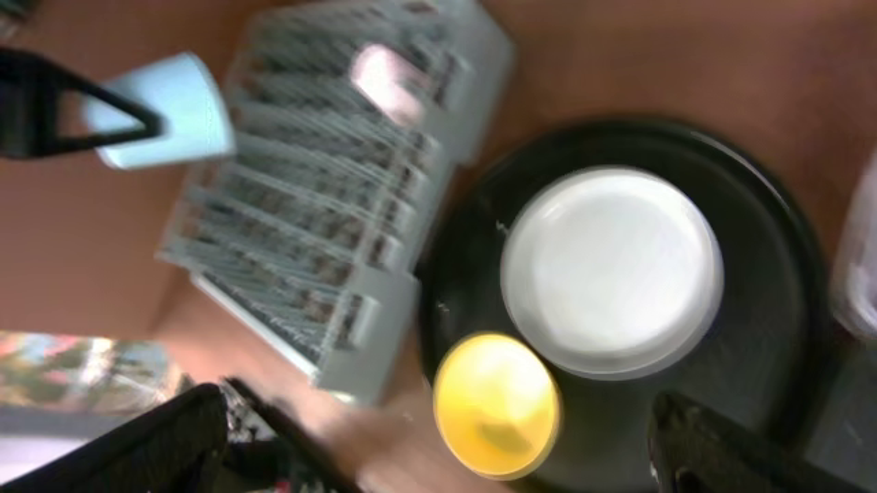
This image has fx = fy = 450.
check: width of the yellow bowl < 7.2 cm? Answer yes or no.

no

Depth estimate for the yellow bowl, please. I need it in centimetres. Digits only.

44.6

